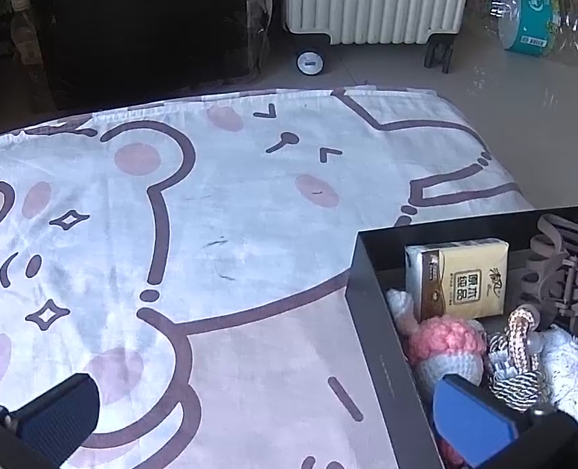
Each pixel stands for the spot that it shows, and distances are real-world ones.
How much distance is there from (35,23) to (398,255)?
0.69 metres

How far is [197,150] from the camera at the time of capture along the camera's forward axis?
1.596ft

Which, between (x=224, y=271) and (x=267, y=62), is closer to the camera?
(x=224, y=271)

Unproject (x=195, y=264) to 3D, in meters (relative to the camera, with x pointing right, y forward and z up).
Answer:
(-0.073, 0.393, -0.023)

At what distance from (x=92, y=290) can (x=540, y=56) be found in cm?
111.9

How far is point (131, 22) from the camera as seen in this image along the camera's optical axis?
2.393ft

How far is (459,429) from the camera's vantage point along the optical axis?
0.386ft

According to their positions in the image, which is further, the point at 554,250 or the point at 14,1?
the point at 14,1

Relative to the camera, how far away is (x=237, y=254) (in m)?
0.40

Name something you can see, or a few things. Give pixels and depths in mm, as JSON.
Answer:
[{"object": "white cloth", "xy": [145, 240], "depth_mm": 409}]

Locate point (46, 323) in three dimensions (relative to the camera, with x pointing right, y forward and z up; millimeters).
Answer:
(-182, 348, -66)

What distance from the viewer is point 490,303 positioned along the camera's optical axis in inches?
13.50

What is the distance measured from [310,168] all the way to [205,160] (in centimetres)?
9.9

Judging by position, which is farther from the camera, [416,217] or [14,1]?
[14,1]

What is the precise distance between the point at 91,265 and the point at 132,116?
0.641 ft

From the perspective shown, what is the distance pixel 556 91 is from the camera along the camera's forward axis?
37.62 inches

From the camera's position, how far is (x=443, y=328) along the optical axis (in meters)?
0.30

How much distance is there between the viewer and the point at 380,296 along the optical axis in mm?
294
